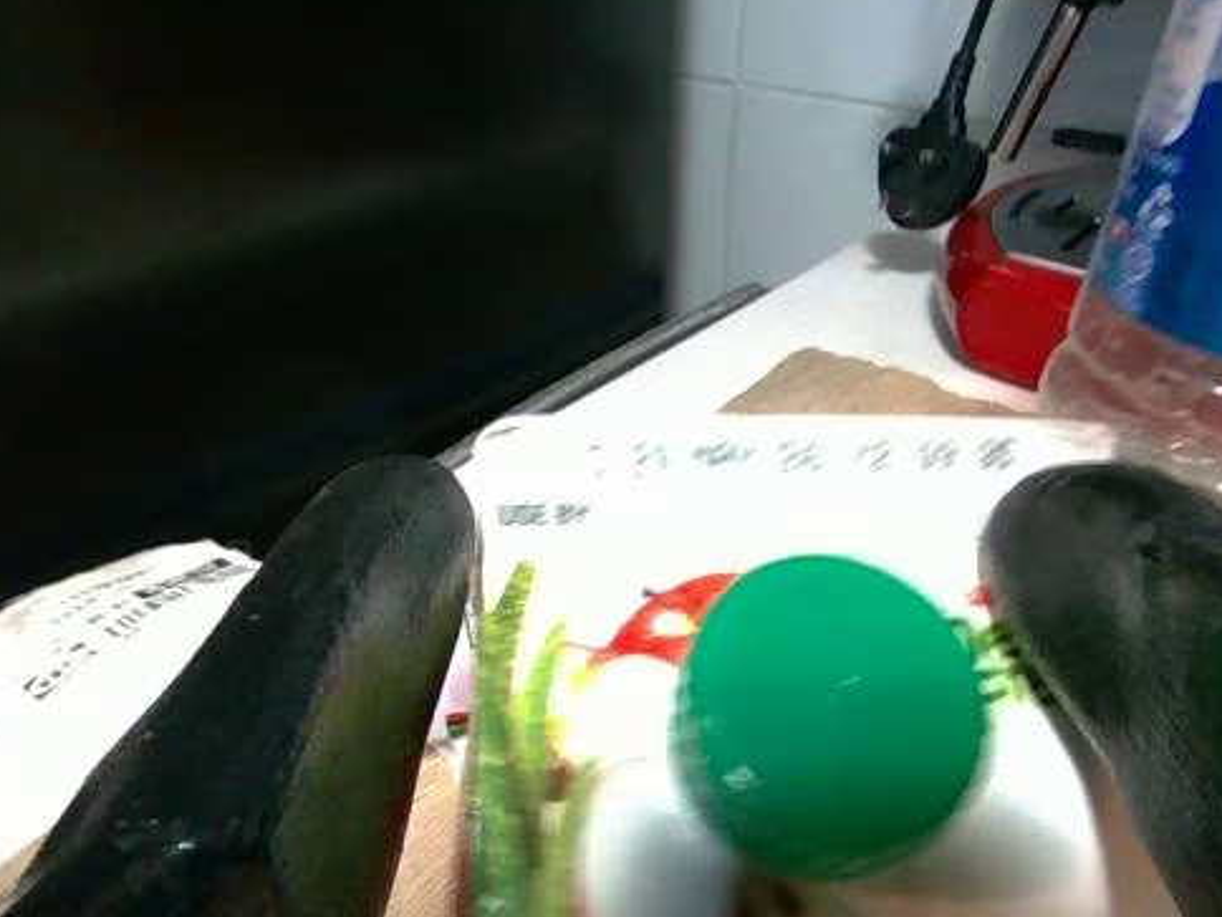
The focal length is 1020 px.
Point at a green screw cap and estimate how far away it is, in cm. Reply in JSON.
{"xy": [831, 711], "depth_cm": 8.0}
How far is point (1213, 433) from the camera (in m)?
0.13
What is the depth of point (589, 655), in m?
0.09
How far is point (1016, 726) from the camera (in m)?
0.09
